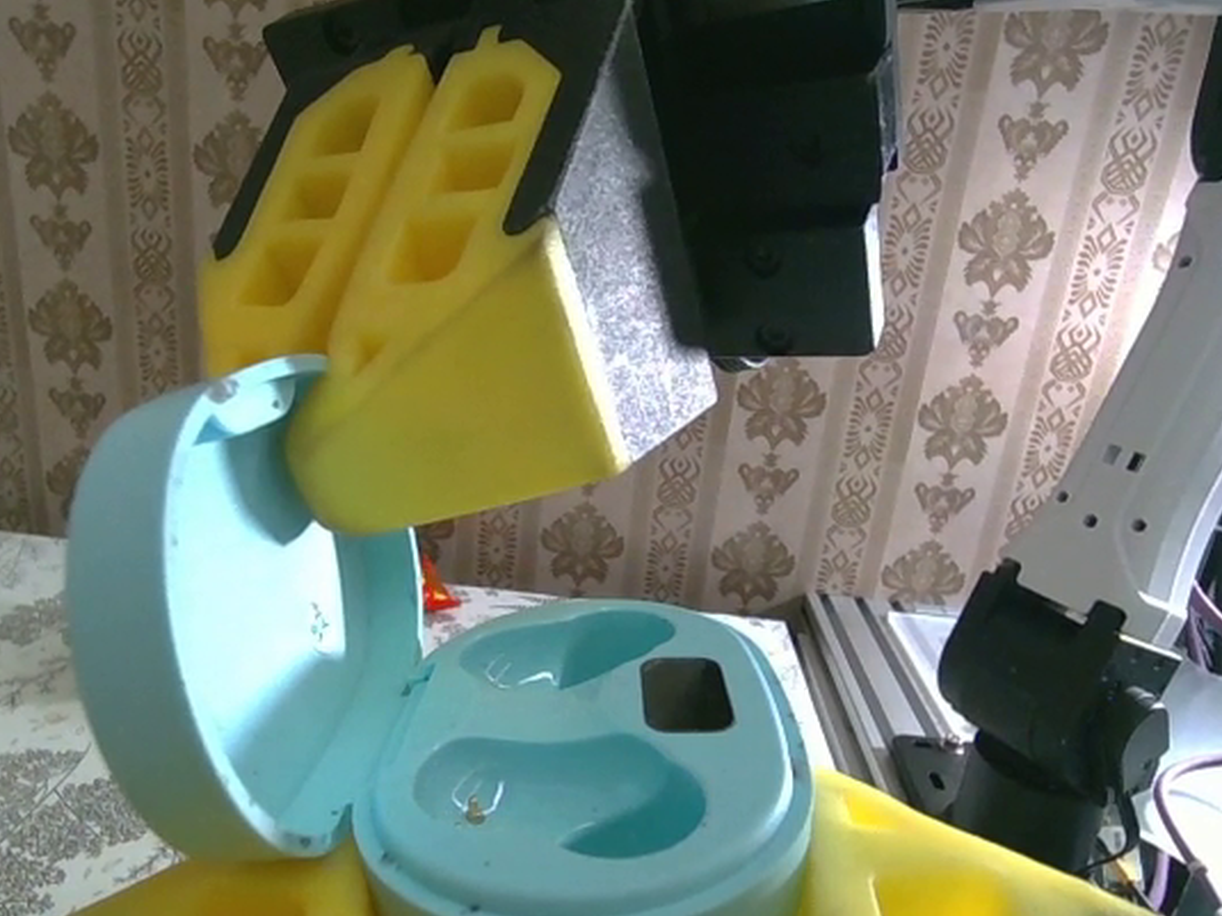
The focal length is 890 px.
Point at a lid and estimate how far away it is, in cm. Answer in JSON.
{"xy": [206, 620], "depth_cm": 7.3}
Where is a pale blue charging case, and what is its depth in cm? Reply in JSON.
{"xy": [592, 825], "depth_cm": 7.9}
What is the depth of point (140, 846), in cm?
40.4
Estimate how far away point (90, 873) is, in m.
0.385
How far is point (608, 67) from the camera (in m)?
0.103
